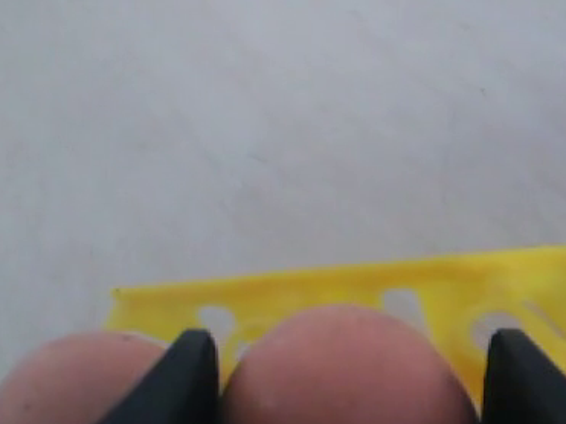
Operator: depth of the point at (261, 202)
Tell me briefly.
Robot: Close to 246mm.
Operator: Looking at this photo, what's the depth of the point at (150, 11)? Answer in a sentence.
Robot: The point at (150, 11) sits about 348mm away.
Operator: Give the depth of the point at (446, 289) relative to the camera. Tell me briefly.
Robot: Roughly 201mm from the viewpoint.
